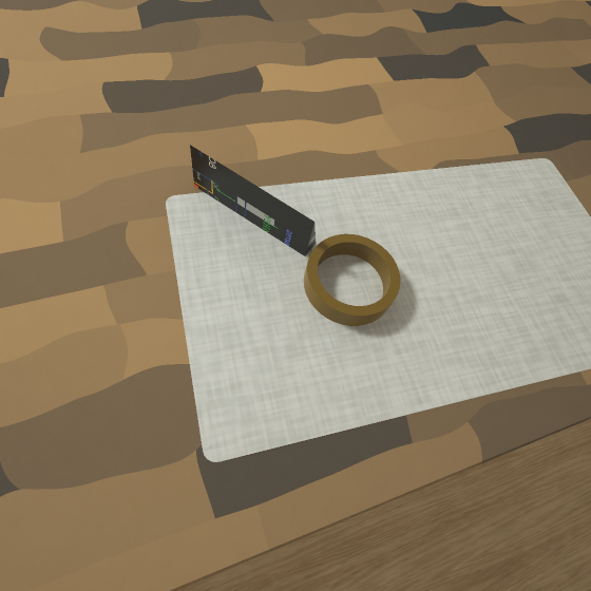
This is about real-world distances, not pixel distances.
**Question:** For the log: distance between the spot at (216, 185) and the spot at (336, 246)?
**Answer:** 14.5 centimeters

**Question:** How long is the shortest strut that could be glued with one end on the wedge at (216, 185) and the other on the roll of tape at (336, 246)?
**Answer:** 0.8 centimeters

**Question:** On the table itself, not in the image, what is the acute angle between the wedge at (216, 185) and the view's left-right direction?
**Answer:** 34 deg

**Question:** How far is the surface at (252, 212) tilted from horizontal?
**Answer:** 90 deg

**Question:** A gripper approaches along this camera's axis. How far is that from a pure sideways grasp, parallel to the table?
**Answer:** 61 deg

